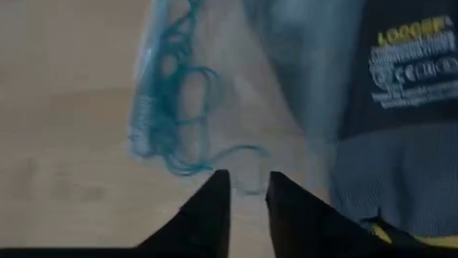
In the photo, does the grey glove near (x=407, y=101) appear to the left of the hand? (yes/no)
No
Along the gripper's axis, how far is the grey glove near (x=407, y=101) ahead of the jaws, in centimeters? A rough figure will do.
6
